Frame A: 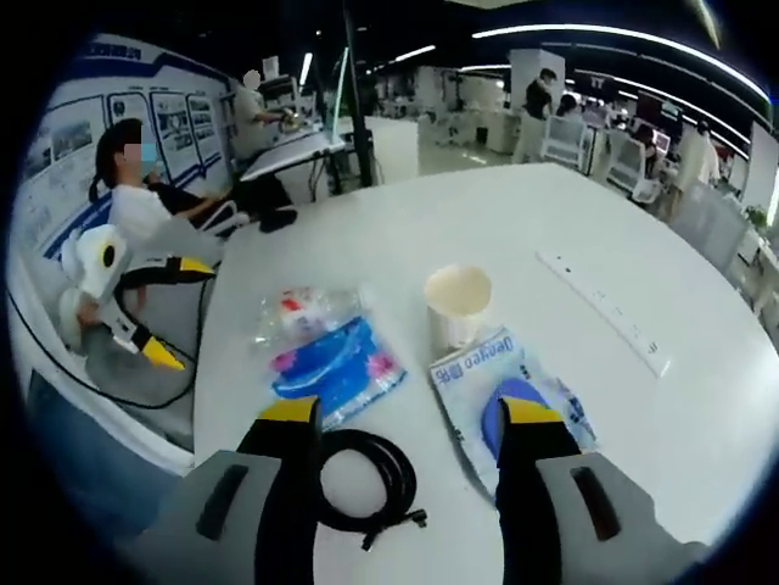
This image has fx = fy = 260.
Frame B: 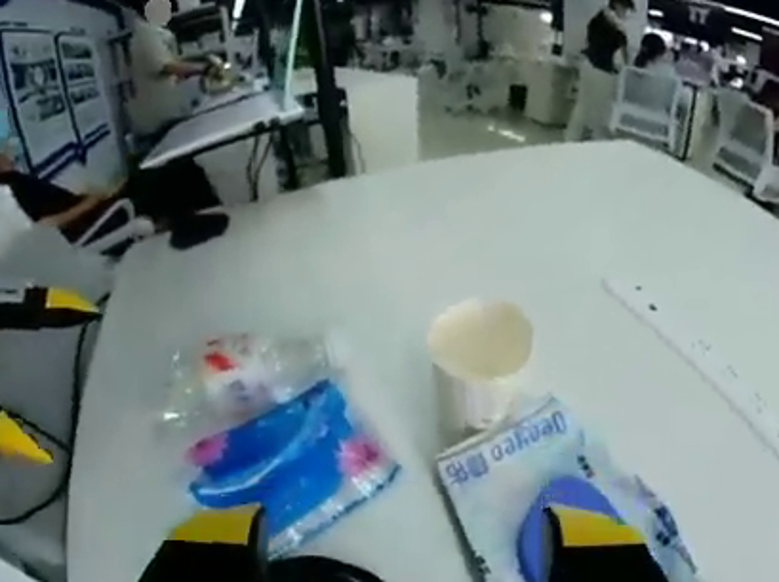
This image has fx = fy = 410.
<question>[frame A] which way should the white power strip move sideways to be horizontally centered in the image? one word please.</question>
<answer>left</answer>
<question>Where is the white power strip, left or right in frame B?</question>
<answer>right</answer>
